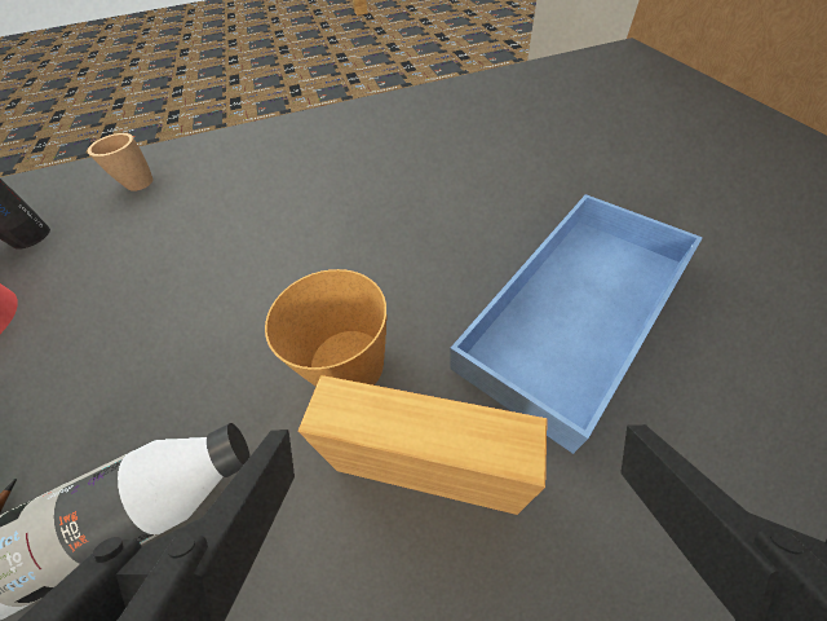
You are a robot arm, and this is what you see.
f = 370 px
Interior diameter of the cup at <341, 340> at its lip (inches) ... 3.0 inches
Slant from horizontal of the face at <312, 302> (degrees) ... 81°
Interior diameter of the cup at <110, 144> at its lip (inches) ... 1.7 inches
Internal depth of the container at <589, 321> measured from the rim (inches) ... 1.1 inches
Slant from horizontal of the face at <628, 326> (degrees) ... 0°
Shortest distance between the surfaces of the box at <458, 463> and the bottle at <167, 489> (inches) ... 2.0 inches
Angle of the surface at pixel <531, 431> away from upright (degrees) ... 90°
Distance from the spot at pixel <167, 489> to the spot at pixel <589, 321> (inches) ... 12.2 inches
